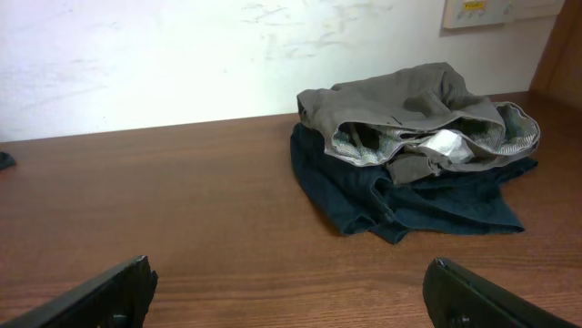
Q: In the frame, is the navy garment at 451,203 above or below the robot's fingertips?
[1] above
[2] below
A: [1]
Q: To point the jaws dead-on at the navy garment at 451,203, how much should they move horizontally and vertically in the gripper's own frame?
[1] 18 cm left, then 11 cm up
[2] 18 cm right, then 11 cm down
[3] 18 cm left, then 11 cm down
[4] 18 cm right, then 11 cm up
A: [2]
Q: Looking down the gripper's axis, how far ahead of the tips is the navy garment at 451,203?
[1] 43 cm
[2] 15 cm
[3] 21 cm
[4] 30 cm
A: [3]
